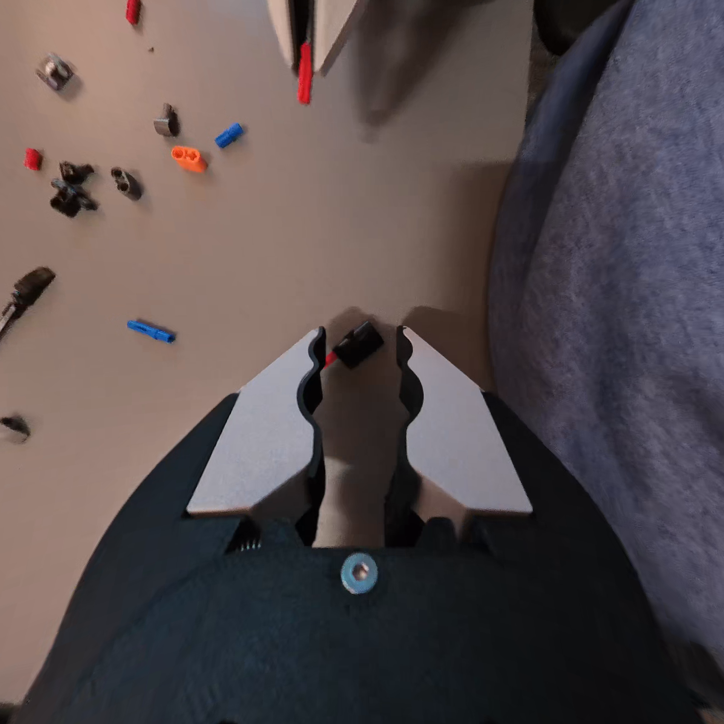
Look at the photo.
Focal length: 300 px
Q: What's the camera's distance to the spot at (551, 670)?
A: 40 mm.
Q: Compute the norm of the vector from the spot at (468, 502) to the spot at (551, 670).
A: It's about 26 mm.
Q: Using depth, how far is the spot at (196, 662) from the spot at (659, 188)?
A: About 171 mm apart.
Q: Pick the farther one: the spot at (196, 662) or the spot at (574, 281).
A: The spot at (574, 281), it's more distant.
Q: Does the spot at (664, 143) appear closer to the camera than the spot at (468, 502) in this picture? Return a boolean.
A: False
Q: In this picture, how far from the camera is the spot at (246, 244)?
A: It's roughly 167 mm from the lens.
